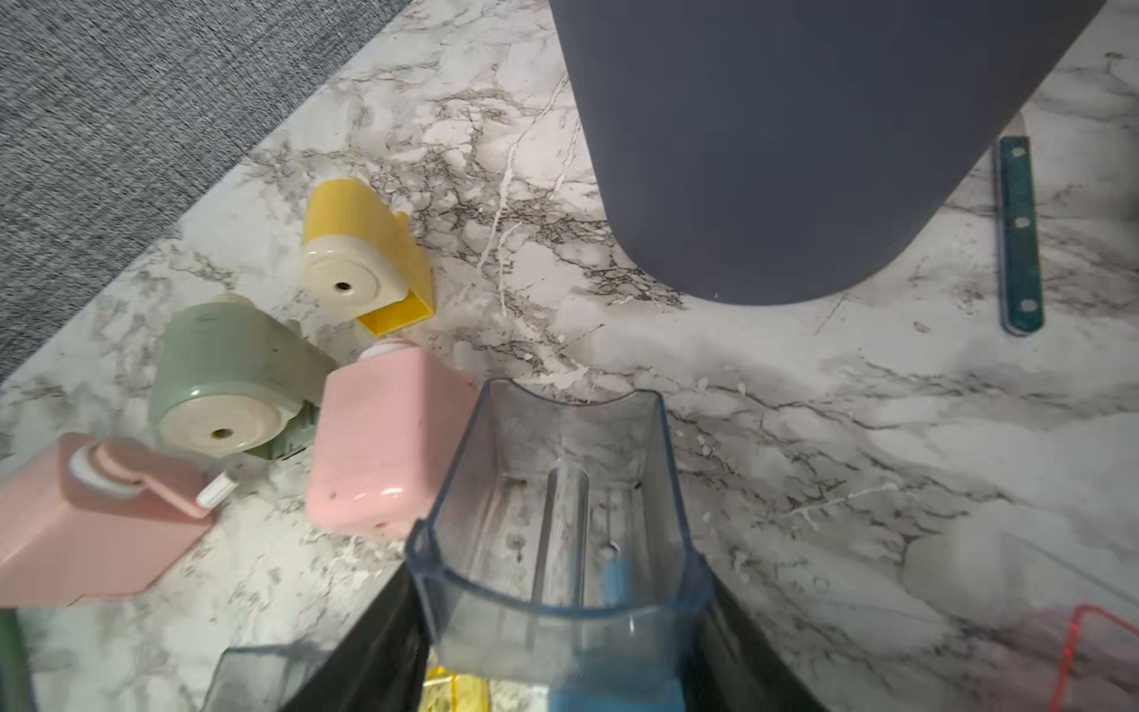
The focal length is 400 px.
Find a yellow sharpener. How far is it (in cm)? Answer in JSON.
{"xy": [365, 270], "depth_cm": 22.5}
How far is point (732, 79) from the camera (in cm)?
11.9
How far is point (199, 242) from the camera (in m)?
0.42
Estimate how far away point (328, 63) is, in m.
0.58
